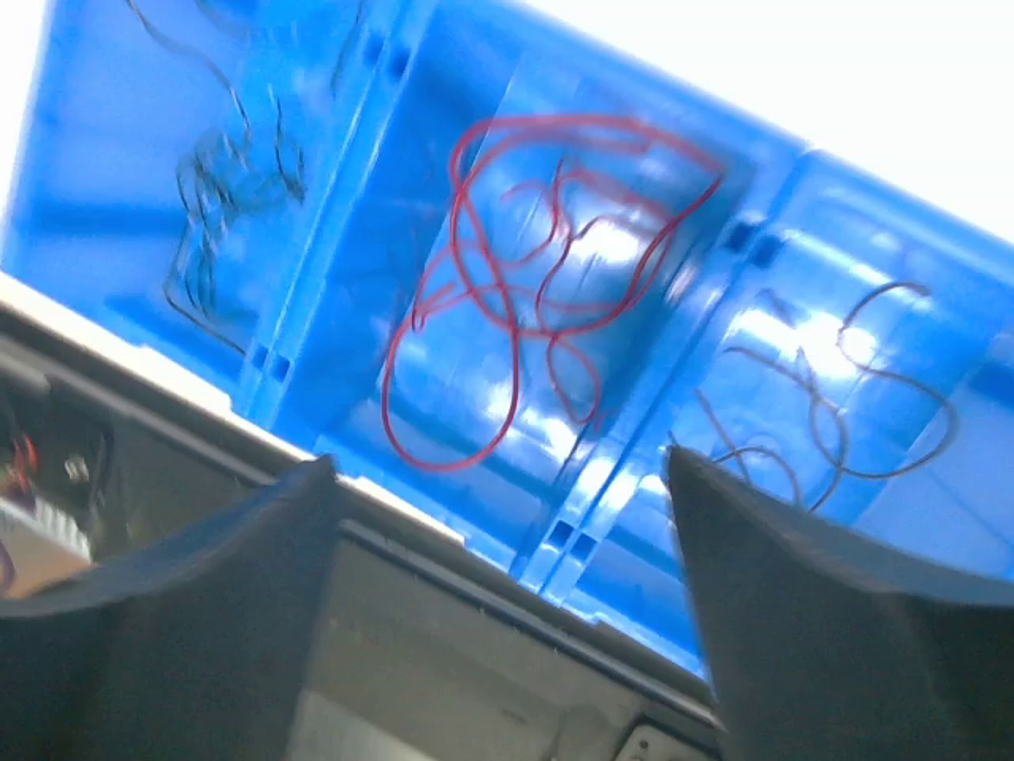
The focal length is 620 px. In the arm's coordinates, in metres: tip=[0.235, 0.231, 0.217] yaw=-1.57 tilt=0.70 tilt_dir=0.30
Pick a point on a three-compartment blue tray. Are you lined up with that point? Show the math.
Three-compartment blue tray: pixel (311, 189)
Spot straight below the gripper: (594, 342)
Offset right in the picture ≈ -0.105 m
Offset up in the picture ≈ 0.074 m
Picture right, in the arm's axes = (cos(yaw), sin(yaw)) = (cos(-1.57), sin(-1.57)) = (0.001, -1.000)
Picture up, in the arm's axes = (-sin(yaw), cos(yaw)) = (1.000, 0.001)
Move = offset right × picture right + offset up × picture up = -0.105 × (0.001, -1.000) + 0.074 × (1.000, 0.001) = (0.074, 0.105) m
Goal = tip + move = (0.235, 0.231) + (0.074, 0.105) = (0.309, 0.336) m
Distance to move = √(0.074² + 0.105²) = 0.128 m
Lined up (within 0.02 m)? 0.128 ≥ 0.02, so no
